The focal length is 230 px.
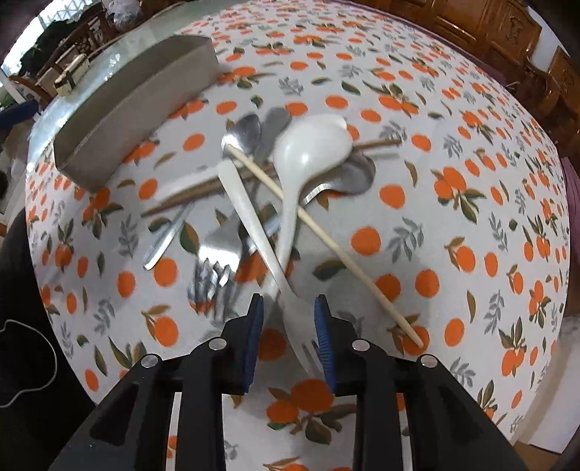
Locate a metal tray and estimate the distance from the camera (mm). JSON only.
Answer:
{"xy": [134, 108], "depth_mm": 151}

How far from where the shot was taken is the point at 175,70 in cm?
15.6

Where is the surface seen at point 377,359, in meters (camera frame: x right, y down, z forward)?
(0.030, 0.043, 0.066)

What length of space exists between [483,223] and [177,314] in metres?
0.257

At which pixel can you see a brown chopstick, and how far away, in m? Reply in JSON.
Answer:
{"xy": [186, 192], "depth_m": 0.160}

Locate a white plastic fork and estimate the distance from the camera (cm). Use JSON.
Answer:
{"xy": [261, 236], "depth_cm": 13.8}

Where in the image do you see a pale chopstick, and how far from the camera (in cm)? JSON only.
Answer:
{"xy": [327, 241], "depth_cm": 14.6}

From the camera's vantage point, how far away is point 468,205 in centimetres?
15.2

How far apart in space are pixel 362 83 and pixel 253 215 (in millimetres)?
193

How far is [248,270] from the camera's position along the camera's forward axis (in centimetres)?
14.2

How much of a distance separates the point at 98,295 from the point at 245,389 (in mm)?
167

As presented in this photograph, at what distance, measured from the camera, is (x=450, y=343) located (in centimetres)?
12.0

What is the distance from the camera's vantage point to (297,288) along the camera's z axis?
0.451 feet

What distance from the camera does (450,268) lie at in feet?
0.448

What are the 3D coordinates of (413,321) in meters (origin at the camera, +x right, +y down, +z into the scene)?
(0.083, 0.056, 0.128)

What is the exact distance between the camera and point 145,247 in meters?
0.149

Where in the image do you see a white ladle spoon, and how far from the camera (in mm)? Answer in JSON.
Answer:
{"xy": [311, 147], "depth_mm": 139}

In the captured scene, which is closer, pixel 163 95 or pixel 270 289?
pixel 270 289

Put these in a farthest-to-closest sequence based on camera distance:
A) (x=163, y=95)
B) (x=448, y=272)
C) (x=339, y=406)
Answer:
(x=163, y=95)
(x=448, y=272)
(x=339, y=406)

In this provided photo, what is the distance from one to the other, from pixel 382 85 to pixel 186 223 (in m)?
0.244

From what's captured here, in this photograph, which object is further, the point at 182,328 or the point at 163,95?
the point at 163,95

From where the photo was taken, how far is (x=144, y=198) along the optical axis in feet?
0.534
